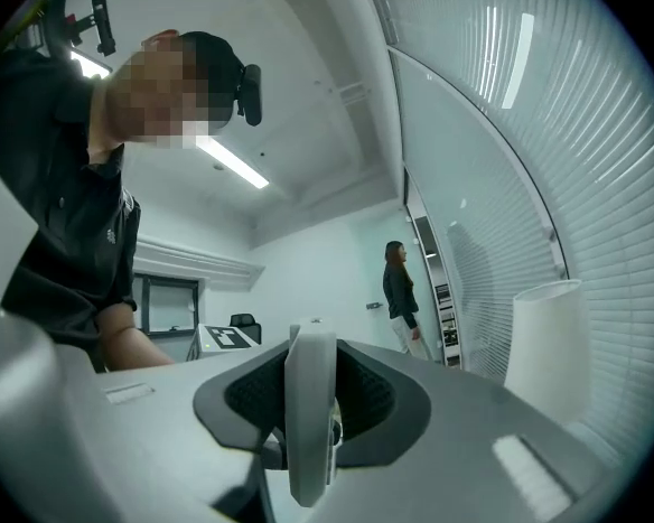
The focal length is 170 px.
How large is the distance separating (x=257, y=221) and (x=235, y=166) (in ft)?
6.60

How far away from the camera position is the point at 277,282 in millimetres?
3077

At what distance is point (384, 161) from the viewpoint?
258.8cm

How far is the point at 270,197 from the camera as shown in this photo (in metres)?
3.23

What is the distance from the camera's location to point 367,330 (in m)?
2.29

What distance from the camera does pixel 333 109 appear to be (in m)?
1.75

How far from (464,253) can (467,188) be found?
1.312 feet

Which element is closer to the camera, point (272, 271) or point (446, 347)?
point (446, 347)

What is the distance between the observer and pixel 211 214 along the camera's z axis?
2.69 m

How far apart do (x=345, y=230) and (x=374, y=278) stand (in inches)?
35.66

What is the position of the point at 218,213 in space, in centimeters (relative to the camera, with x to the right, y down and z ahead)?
(-208.8, -93.9, 284.7)

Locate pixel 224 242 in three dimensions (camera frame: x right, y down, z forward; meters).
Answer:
(-1.945, -0.363, 2.881)

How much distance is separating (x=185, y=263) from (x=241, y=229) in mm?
1435

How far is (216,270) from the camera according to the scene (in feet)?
8.70

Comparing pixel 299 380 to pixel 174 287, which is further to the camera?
pixel 174 287

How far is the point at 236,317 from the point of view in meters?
2.05

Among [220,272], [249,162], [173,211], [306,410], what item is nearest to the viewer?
[306,410]
